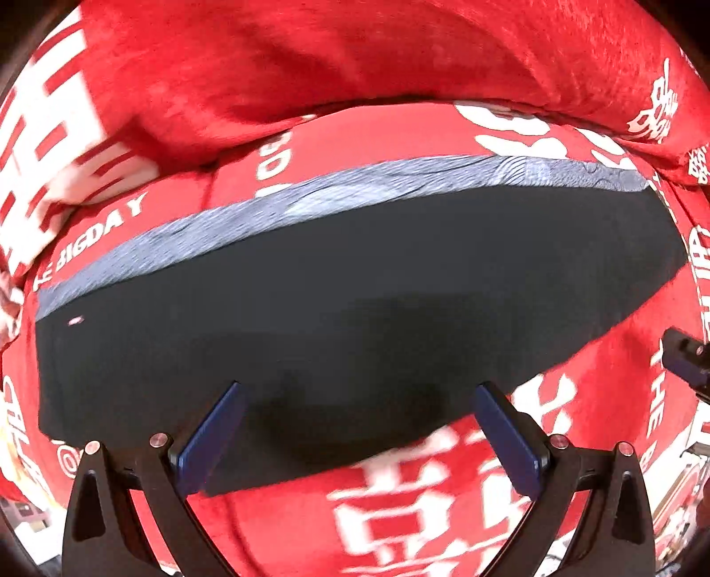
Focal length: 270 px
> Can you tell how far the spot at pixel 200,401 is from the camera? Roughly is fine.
17 cm
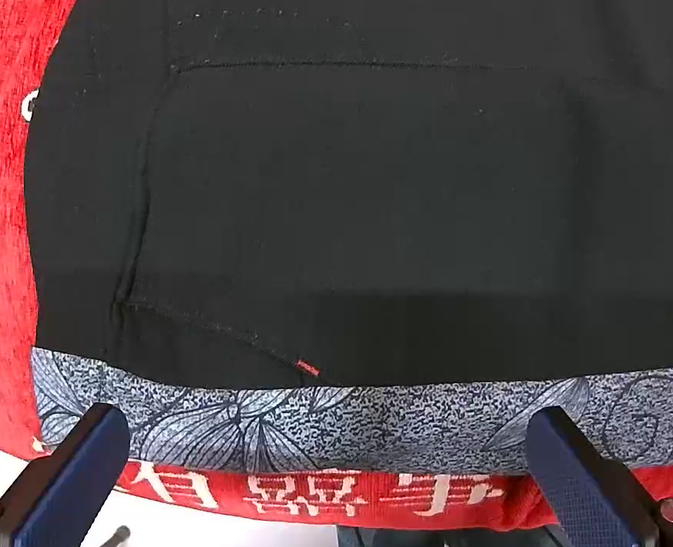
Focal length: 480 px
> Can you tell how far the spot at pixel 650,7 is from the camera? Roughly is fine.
20 cm
